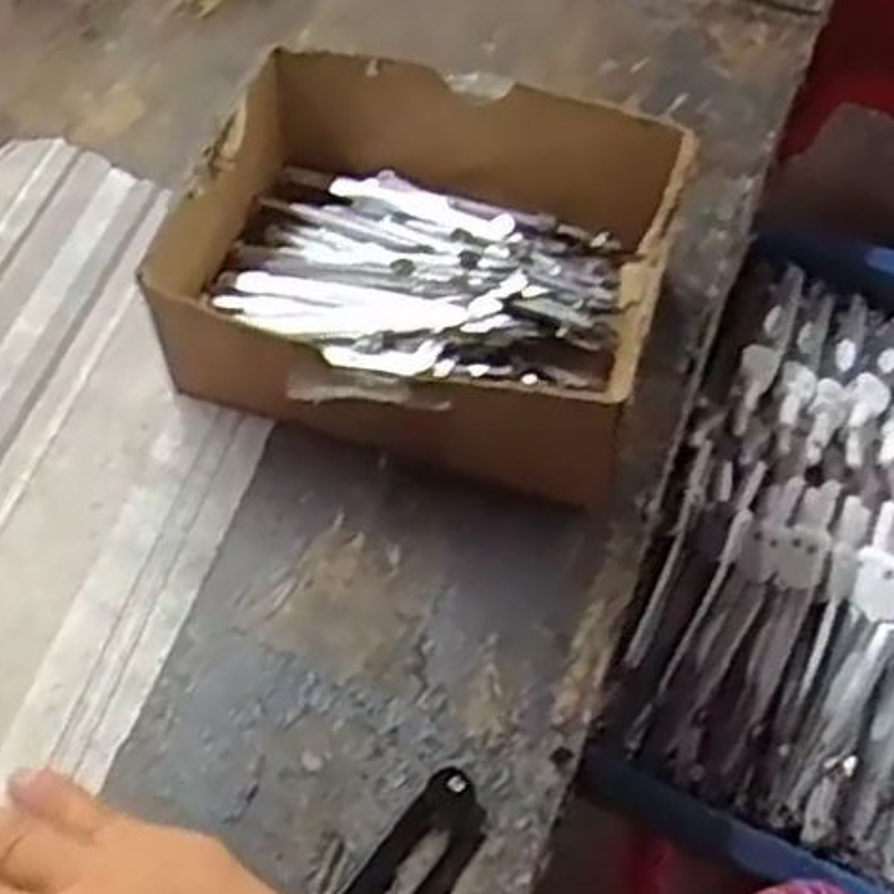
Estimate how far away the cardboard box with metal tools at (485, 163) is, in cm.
42.9
